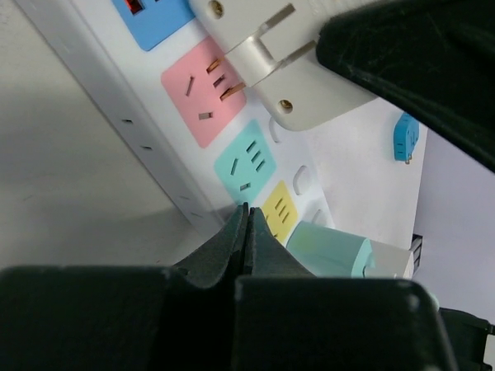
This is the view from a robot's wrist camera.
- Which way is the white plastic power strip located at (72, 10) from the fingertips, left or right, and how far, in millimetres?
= left by 48
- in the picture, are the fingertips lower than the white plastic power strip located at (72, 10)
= yes
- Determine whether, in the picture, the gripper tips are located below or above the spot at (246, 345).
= above
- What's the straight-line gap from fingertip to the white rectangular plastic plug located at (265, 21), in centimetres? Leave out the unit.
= 8.1
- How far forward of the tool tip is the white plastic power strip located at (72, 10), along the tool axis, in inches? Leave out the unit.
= 0.4
